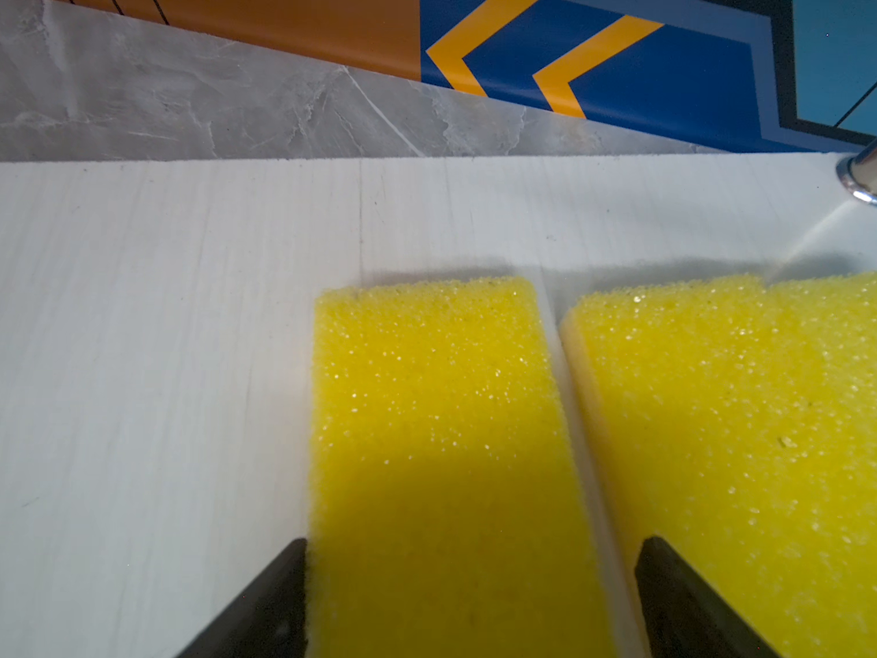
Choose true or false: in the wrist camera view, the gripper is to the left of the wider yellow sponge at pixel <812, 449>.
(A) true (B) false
A
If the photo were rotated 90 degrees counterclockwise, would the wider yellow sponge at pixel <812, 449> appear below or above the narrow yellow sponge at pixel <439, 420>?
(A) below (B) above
B
